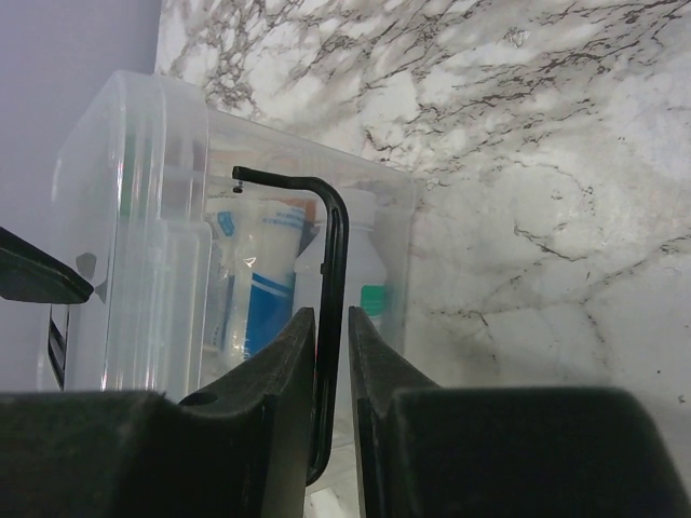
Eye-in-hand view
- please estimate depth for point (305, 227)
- 8.5in
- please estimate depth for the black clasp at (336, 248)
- 5.8in
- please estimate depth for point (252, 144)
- 6.1in
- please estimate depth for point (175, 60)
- 21.7in
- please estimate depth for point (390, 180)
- 8.8in
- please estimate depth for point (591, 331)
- 5.6in
